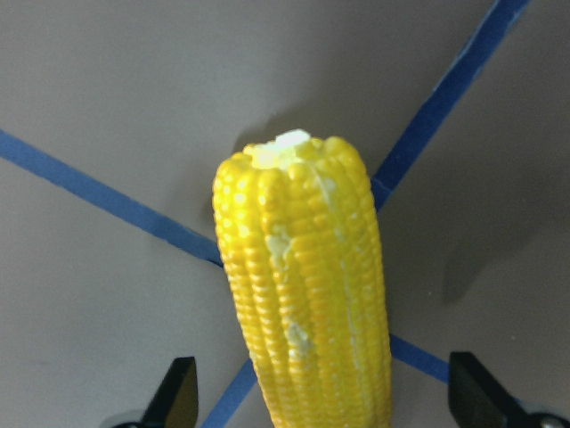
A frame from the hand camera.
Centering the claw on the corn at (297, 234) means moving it 0.01 m to the left and 0.06 m up.
